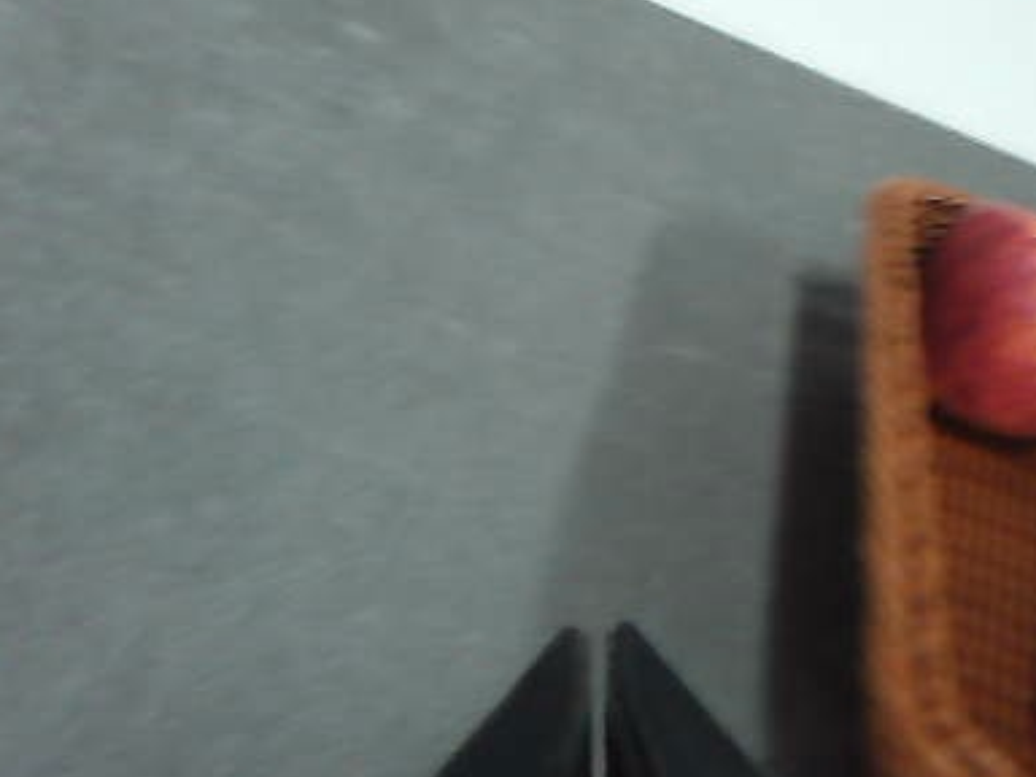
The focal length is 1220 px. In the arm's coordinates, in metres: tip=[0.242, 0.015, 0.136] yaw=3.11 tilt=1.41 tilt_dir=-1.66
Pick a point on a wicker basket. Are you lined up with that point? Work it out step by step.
Wicker basket: at (991, 554)
Going straight down, the gripper lands: below the image
Offset right in the image ≈ 0.156 m
Offset up in the image ≈ 0.192 m
Image right, in the arm's axes = (cos(yaw), sin(yaw)) = (cos(3.11), sin(3.11)) = (-1.000, 0.032)
Image up, in the arm's axes = (-sin(yaw), cos(yaw)) = (-0.032, -1.000)
Move = offset right · image right + offset up · image up = 0.156 · (-1.000, 0.032) + 0.192 · (-0.032, -1.000) = (-0.162, -0.187) m
Target = tip + move = (0.242, 0.015) + (-0.162, -0.187) = (0.080, -0.172) m
Length of the move = √((-0.162)² + (-0.187)²) = 0.247 m
Lined up (within 0.02 m)? 0.247 ≥ 0.02, so no
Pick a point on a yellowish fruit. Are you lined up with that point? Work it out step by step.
Yellowish fruit: at (1031, 306)
Going straight down, the gripper lands: below the image
Offset right in the image ≈ 0.153 m
Offset up in the image ≈ 0.244 m
Image right, in the arm's axes = (cos(yaw), sin(yaw)) = (cos(3.11), sin(3.11)) = (-1.000, 0.032)
Image up, in the arm's axes = (-sin(yaw), cos(yaw)) = (-0.032, -1.000)
Move = offset right · image right + offset up · image up = 0.153 · (-1.000, 0.032) + 0.244 · (-0.032, -1.000) = (-0.161, -0.239) m
Target = tip + move = (0.242, 0.015) + (-0.161, -0.239) = (0.081, -0.224) m
Length of the move = √((-0.161)² + (-0.239)²) = 0.288 m
Lined up (within 0.02 m)? 0.288 ≥ 0.02, so no
